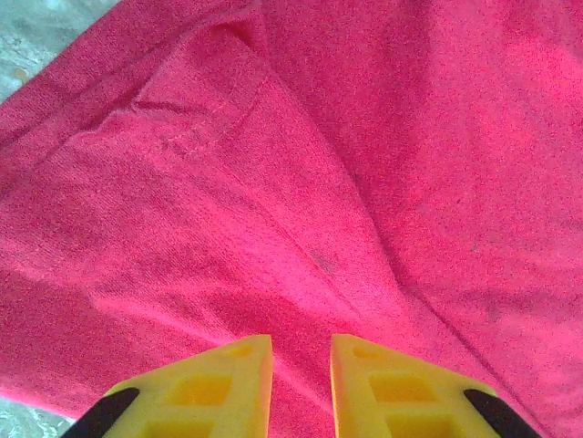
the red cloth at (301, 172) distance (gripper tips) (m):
0.063
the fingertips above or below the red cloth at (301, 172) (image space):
below
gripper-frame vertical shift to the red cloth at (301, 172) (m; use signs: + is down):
-0.031
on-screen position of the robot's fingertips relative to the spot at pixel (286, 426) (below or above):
above
